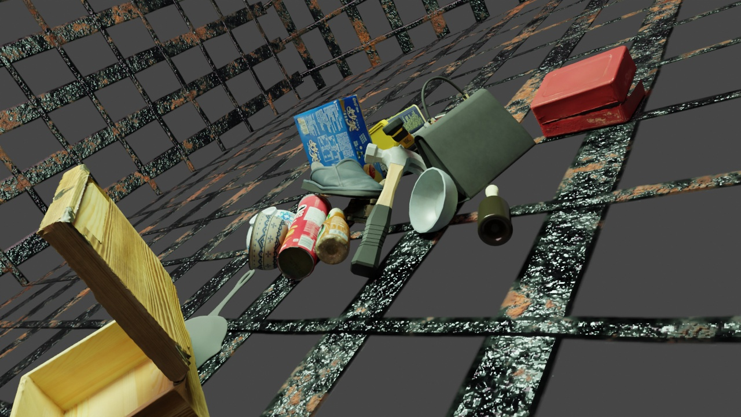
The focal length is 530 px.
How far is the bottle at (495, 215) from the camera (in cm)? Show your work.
Edge pixels: (494, 184), (494, 246)
Actual span parallel to the image plane ≈ 9.0 cm
Span in pixels = 246 - 184 = 62 px
Depth = focal length * actual span / span in pixels = 530 * 9.0 / 62 = 76.9 cm
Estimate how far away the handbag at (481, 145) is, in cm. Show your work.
Edge pixels: (429, 167), (502, 104)
Actual span parallel to the image plane ≈ 16.5 cm
Span in pixels = sqrt((502 - 429)^2 + (167 - 104)^2) = 96 px
Depth = focal length * actual span / span in pixels = 530 * 16.5 / 96 = 91.1 cm
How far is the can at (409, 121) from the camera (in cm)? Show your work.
Edge pixels: (372, 143), (424, 117)
Actual span parallel to the image plane ≈ 14.7 cm
Span in pixels = sqrt((424 - 372)^2 + (143 - 117)^2) = 58 px
Depth = focal length * actual span / span in pixels = 530 * 14.7 / 58 = 134.3 cm
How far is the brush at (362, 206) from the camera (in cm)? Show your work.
Edge pixels: (383, 179), (354, 222)
Actual span parallel to the image plane ≈ 11.1 cm
Span in pixels = sqrt((383 - 354)^2 + (222 - 179)^2) = 52 px
Depth = focal length * actual span / span in pixels = 530 * 11.1 / 52 = 113.1 cm
